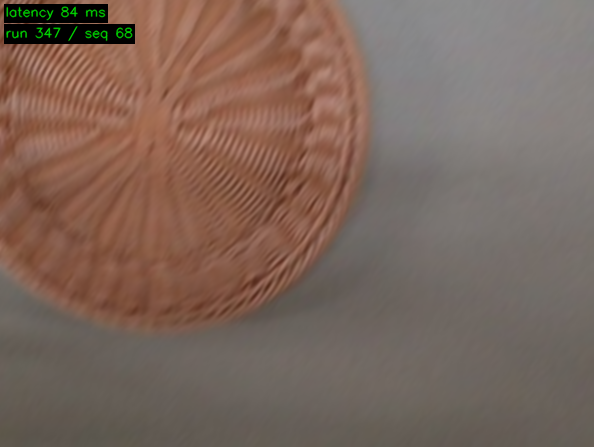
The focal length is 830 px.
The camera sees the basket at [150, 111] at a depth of 58.7 cm.
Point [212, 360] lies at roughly 65.5 cm from the camera.
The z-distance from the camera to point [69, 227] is 60.8 cm.
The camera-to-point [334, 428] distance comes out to 67.4 cm.
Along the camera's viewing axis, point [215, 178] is 60.1 cm out.
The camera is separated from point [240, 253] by 60.4 cm.
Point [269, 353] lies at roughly 65.4 cm from the camera.
